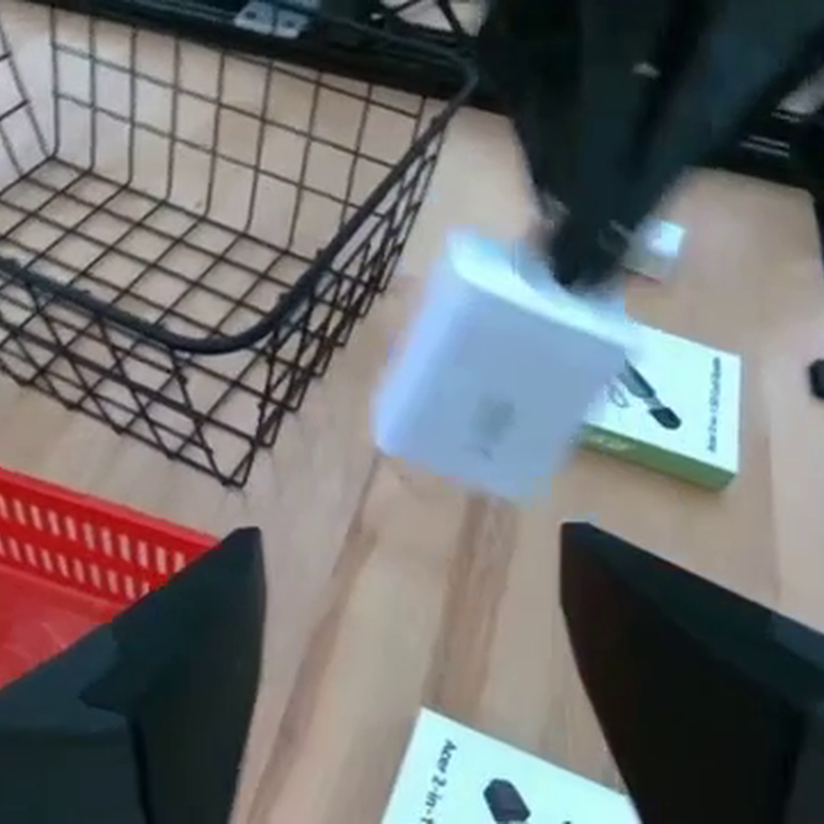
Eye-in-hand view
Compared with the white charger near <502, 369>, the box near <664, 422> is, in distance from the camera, farther.
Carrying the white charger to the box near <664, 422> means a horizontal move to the right in the frame.
